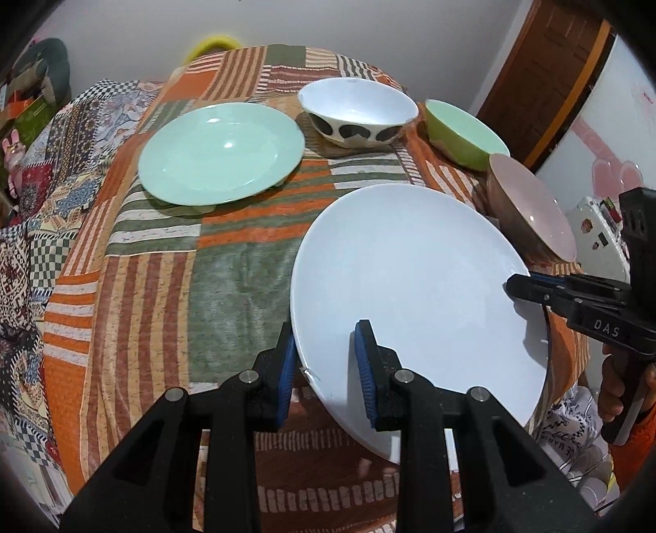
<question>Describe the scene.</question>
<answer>Several plates and bowls sit on a surface covered with a patchwork-style striped cloth. Black gripper jaws reach in from the bottom, and a hand holds another black gripper device at the right. A brown door and a pale wall are in the background.</answer>
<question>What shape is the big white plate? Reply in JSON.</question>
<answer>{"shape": "round"}</answer>
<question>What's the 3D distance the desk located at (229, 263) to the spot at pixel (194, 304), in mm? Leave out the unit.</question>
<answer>40</answer>
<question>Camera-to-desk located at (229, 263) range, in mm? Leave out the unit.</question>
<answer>176</answer>
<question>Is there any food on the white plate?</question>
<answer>No, it's empty.</answer>
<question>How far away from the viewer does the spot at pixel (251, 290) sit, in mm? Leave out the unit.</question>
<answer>167</answer>
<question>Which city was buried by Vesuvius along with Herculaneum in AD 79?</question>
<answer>Pompeii was buried by the eruption of Vesuvius in AD 79.</answer>
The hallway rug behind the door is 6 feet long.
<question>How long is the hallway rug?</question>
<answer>The hallway rug is 6 feet long.</answer>
